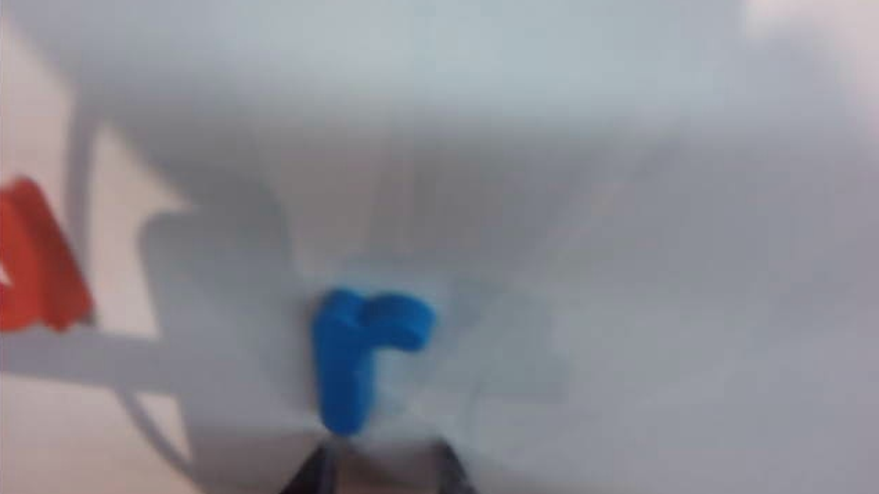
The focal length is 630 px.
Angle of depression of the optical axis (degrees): 58 deg
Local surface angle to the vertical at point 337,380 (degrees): 89 deg
